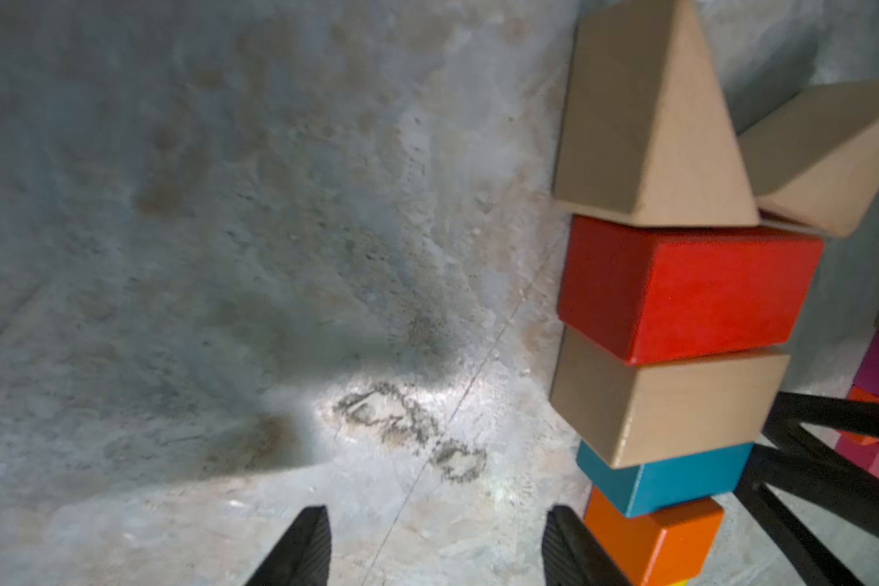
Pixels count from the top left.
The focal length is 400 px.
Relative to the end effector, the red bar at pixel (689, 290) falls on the right.
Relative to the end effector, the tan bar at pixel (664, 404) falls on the right.
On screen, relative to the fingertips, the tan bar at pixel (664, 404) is higher.
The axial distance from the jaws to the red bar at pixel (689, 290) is 2 cm.
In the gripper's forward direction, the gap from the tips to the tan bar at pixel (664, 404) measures 2 cm.
